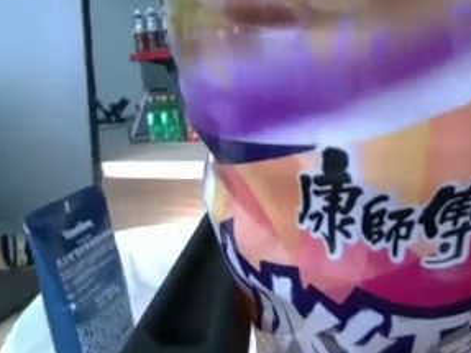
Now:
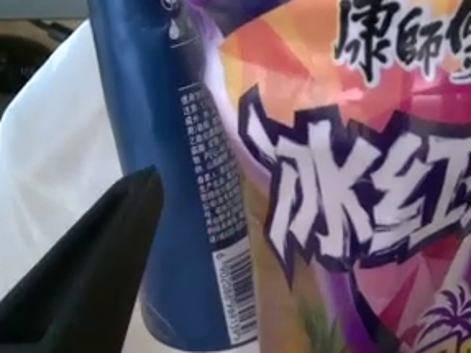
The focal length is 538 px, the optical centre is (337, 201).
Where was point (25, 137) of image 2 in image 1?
[13, 331]
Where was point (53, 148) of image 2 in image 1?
[26, 336]
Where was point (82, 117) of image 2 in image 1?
[43, 318]
